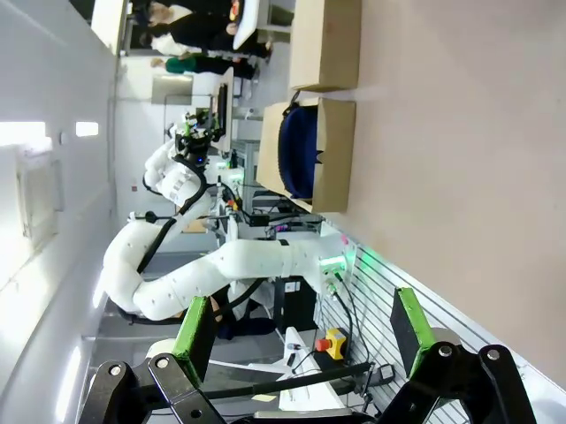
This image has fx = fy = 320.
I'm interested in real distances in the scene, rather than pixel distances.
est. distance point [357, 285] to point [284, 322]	1.79 metres.
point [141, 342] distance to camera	3.55 metres.
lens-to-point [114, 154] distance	4.97 metres.
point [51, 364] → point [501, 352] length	3.40 metres.
